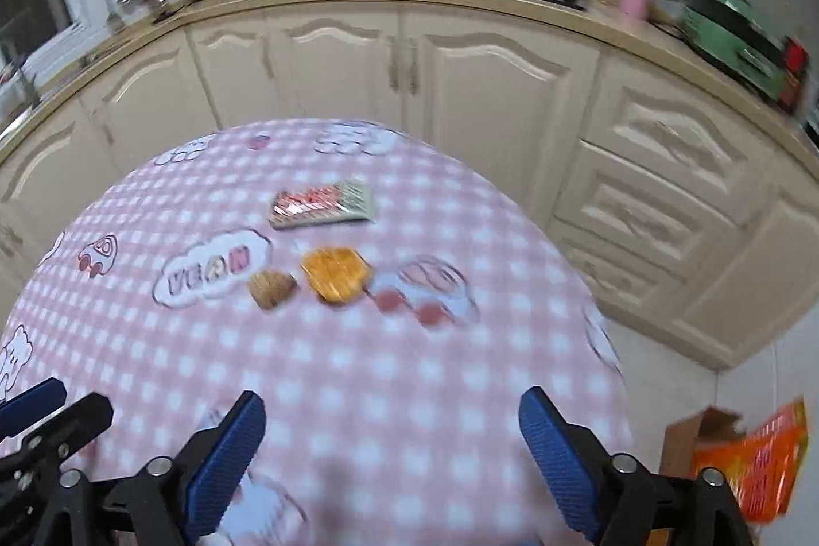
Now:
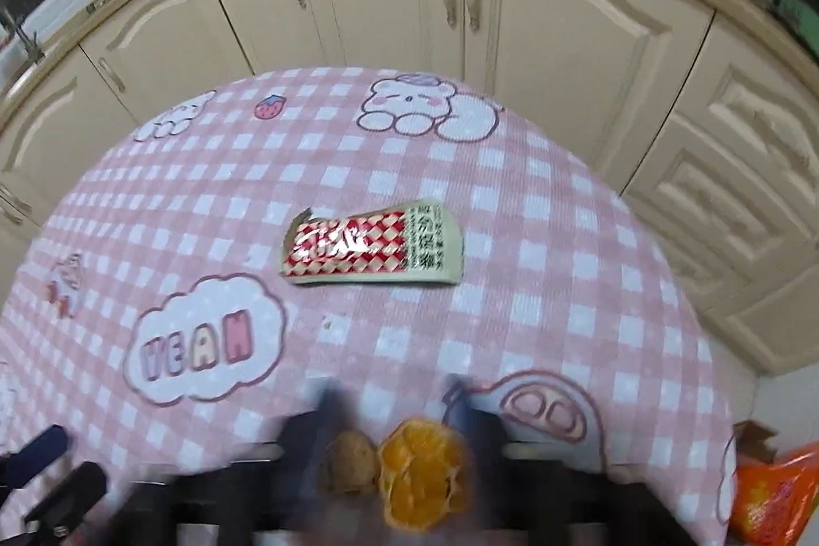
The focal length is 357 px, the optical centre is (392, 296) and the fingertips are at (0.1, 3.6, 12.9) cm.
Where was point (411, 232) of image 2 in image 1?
[344, 195]
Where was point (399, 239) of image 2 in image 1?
[337, 199]
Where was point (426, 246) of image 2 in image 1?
[352, 201]
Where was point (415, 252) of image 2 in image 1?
[346, 204]
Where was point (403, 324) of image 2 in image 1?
[339, 240]
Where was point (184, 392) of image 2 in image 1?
[199, 295]
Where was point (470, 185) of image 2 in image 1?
[381, 174]
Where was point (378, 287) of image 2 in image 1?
[325, 225]
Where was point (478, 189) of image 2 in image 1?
[386, 176]
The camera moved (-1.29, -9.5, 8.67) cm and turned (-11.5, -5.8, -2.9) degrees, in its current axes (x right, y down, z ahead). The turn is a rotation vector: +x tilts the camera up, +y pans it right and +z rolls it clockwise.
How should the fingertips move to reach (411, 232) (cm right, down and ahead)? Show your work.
Same point in image 1: (344, 195)
Lens distortion: small
With the camera's turn undone = (344, 195) rotated by (11.5, 5.8, 2.9) degrees = (386, 111)
Parallax in y = 111 - 232 = -121 px
Pixels from centre = 111 - 296 = -185 px
Depth = (focal length * move down - pixels from centre * move ahead) / parallax = (357 * (-9.5) - (-185) * 8.67) / (-121) = (-3391.5 - (-1603.95)) / (-121) = -1787.55 / (-121) = 14.8 cm
Right of the camera = (x - centre x) * depth / focal length = (411 - 392) * 14.8 / 357 = 0.8 cm
Down from the camera = (y - centre y) * depth / focal length = (232 - 296) * 14.8 / 357 = -2.7 cm
Offset = (right, down, depth) - fingertips = (0.8, -2.7, 14.8) - (0.1, 3.6, 12.9) = (0.7, -6.3, 1.9) cm
Would closing now pinch that exact spot? no
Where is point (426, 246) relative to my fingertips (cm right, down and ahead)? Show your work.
Same point in image 1: (352, 201)
Lens distortion: small
With the camera's turn undone = (352, 201) rotated by (11.5, 5.8, 2.9) degrees = (394, 118)
Parallax in y = 118 - 246 = -128 px
Pixels from centre = 118 - 296 = -178 px
Depth = (focal length * move down - pixels from centre * move ahead) / parallax = (357 * (-9.5) - (-178) * 8.67) / (-128) = (-3391.5 - (-1543.26)) / (-128) = -1848.24 / (-128) = 14.4 cm
Right of the camera = (x - centre x) * depth / focal length = (426 - 392) * 14.4 / 357 = 1.4 cm
Down from the camera = (y - centre y) * depth / focal length = (246 - 296) * 14.4 / 357 = -2.0 cm
Offset = (right, down, depth) - fingertips = (1.4, -2.0, 14.4) - (0.1, 3.6, 12.9) = (1.3, -5.6, 1.5) cm
Would closing now pinch that exact spot? no
